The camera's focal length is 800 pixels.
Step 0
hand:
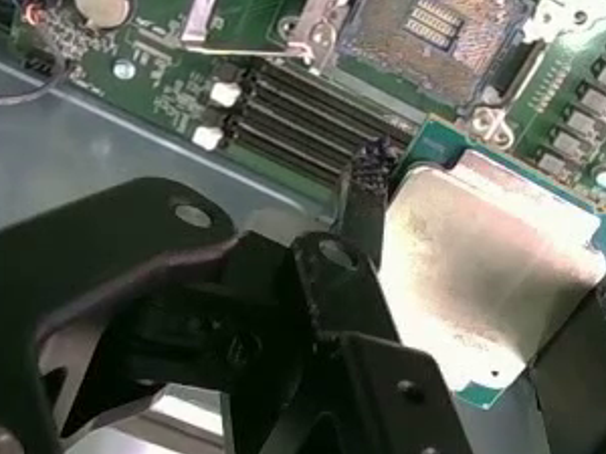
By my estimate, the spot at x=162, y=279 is 10 cm from the camera.
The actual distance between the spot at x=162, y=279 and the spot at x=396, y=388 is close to 3 cm.
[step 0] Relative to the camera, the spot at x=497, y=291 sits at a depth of 14 cm.
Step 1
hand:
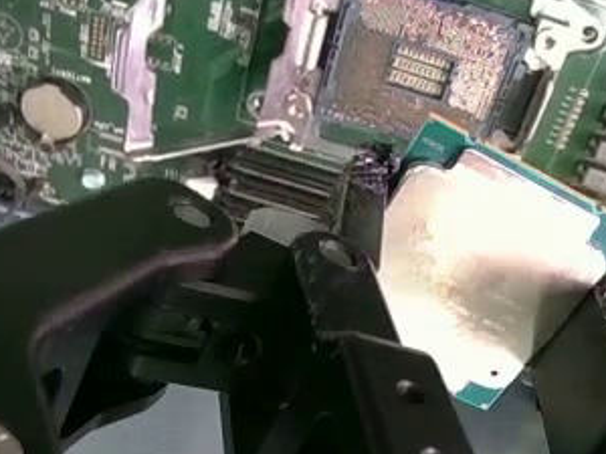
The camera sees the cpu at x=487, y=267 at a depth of 14 cm.
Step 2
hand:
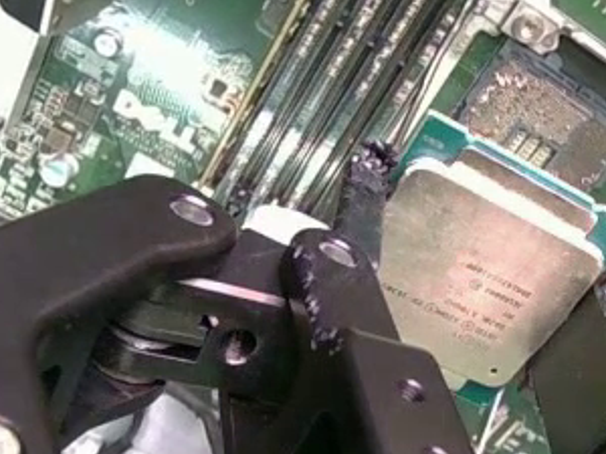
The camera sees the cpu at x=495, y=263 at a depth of 15 cm.
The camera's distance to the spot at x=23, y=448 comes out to 7 cm.
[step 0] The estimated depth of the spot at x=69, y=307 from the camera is 9 cm.
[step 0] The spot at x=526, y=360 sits 15 cm from the camera.
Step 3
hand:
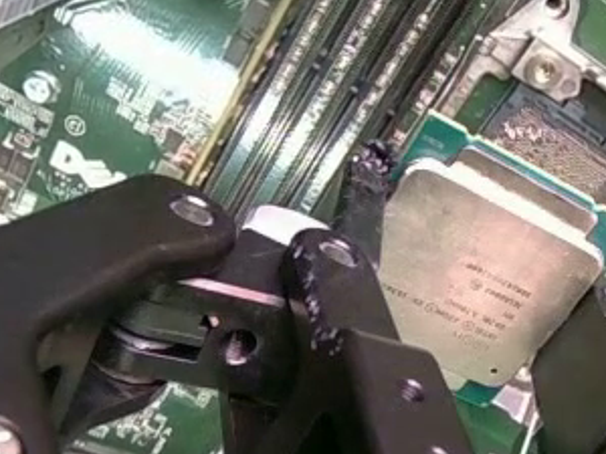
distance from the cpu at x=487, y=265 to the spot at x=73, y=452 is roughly 16 cm
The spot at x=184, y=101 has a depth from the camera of 20 cm.
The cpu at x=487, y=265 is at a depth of 15 cm.
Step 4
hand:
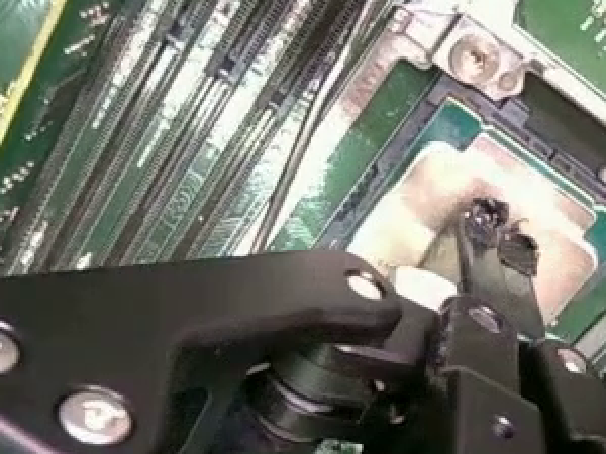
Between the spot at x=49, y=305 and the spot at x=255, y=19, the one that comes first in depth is the spot at x=49, y=305.
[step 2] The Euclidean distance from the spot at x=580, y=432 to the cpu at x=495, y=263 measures 4 cm.
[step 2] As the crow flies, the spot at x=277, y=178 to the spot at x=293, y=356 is 15 cm.
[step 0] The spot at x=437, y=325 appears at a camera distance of 15 cm.
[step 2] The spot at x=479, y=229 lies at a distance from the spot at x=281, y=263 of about 5 cm.
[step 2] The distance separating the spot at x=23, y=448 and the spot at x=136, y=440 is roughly 28 cm.
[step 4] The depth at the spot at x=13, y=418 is 7 cm.
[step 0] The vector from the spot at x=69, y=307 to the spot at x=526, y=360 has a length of 10 cm.
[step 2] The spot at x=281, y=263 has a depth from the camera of 12 cm.
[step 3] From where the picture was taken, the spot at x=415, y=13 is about 19 cm away.
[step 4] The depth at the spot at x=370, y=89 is 15 cm.
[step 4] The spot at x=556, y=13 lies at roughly 14 cm from the camera.
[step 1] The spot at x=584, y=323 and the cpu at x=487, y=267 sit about 2 cm from each other.
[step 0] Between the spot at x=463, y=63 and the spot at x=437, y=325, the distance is 18 cm.
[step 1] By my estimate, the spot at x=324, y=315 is 10 cm from the camera.
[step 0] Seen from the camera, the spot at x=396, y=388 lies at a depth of 9 cm.
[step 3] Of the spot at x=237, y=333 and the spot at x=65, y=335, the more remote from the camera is the spot at x=237, y=333.
